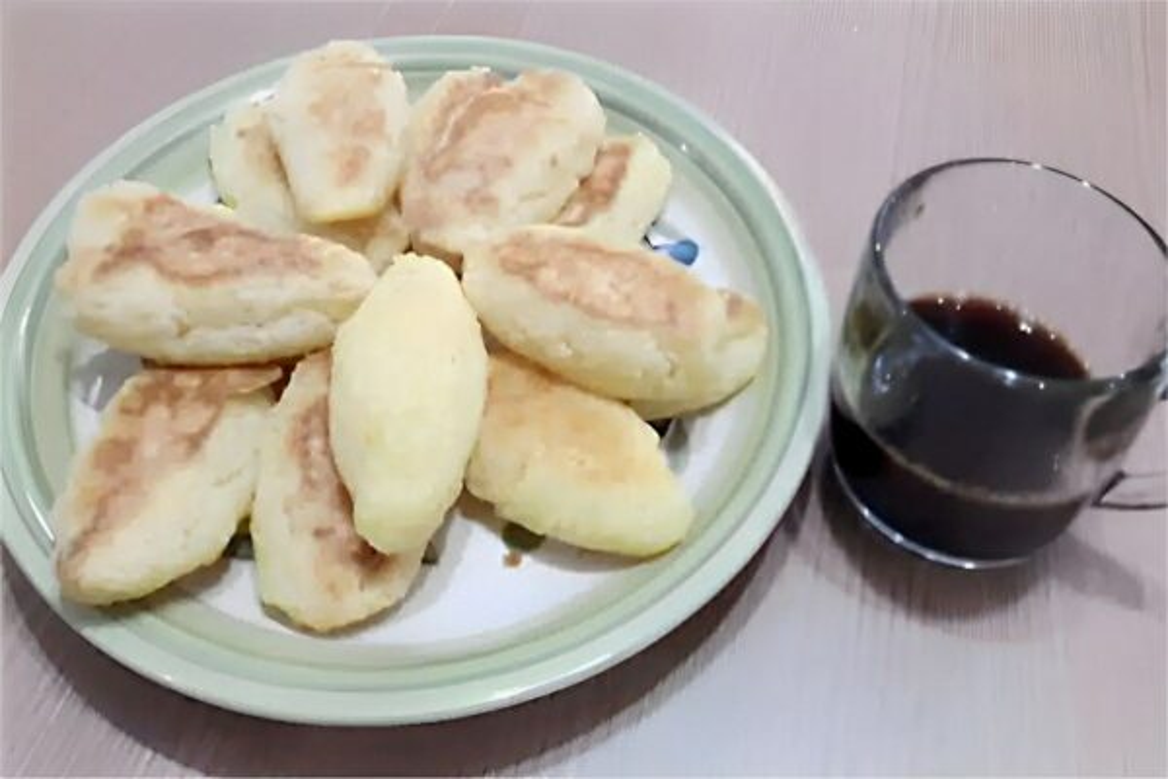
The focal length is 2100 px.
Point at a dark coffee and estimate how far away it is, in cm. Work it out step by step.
Location: (964, 435)
Opposite edges: (937, 550), (999, 304)
Size in the image = sqrt((999 - 937)^2 + (550 - 304)^2) = 254 px
Actual size ≈ 6.5 cm
Depth = focal length * actual size / size in the image = 2100 * 6.5 / 254 = 53.7 cm
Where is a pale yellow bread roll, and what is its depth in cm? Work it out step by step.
Location: (201, 283)
Opposite edges: (69, 259), (353, 306)
Size in the image = sqrt((353 - 69)^2 + (306 - 259)^2) = 288 px
Actual size ≈ 7.4 cm
Depth = focal length * actual size / size in the image = 2100 * 7.4 / 288 = 54.0 cm
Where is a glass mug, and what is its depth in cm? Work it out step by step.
Location: (995, 359)
Opposite edges: (933, 557), (1058, 172)
Size in the image = sqrt((1058 - 933)^2 + (557 - 172)^2) = 405 px
Actual size ≈ 10.7 cm
Depth = focal length * actual size / size in the image = 2100 * 10.7 / 405 = 55.5 cm
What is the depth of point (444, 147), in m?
0.575
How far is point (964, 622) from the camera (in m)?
0.554
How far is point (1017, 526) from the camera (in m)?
0.542
